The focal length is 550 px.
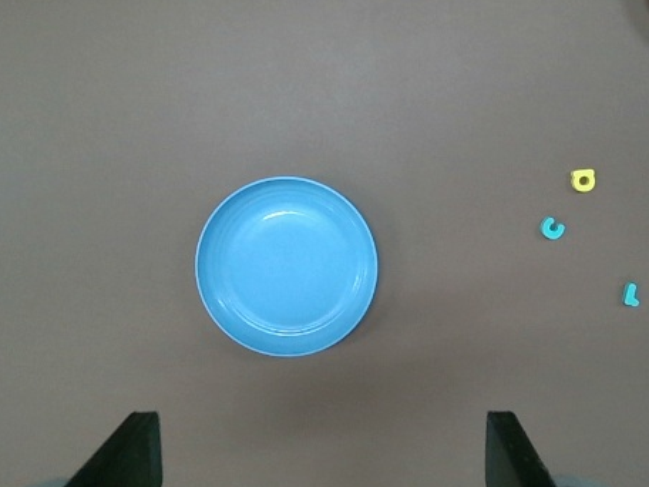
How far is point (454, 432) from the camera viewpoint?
64.7cm

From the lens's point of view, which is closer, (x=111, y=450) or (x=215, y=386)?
(x=111, y=450)

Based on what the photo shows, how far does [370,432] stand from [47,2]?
1.968ft

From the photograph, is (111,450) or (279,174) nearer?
(111,450)

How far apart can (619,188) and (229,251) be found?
17.54 inches

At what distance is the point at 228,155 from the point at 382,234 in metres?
0.192

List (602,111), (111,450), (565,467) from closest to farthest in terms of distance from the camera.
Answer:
1. (111,450)
2. (602,111)
3. (565,467)

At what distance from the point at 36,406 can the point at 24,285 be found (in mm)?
142

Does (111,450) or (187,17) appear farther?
(187,17)

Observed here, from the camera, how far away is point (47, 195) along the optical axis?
0.630 meters

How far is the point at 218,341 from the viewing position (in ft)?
2.114

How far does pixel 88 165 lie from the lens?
0.623 m

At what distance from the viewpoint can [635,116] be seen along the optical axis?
589 millimetres

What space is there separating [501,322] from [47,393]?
1.733ft

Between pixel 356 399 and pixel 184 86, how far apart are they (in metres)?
0.403

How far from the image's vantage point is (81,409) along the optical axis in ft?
2.172

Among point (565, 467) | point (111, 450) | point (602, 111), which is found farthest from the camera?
point (565, 467)

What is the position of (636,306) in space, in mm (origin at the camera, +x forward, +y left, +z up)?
(618, -362, -74)

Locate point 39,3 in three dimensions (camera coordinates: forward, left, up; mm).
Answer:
(601, 309, 261)

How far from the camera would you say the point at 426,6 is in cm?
58.3

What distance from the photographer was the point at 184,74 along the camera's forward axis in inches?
23.82

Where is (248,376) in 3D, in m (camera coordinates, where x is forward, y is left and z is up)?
(0.648, 0.086, -0.152)

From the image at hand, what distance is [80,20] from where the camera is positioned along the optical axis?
1.975ft
